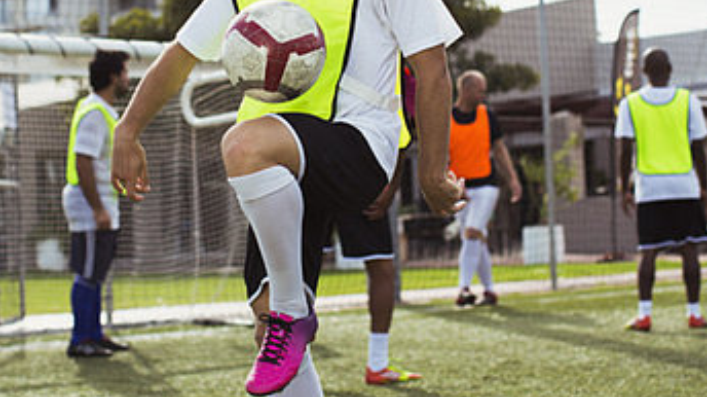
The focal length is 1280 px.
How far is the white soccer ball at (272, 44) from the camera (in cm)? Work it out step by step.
Edges: (221, 50), (325, 50)
Real span: about 24.7 cm
Span in the image = 325 - 221 = 104 px
Depth = focal length * real span / span in the image = 1280 * 24.7 / 104 = 304.0 cm
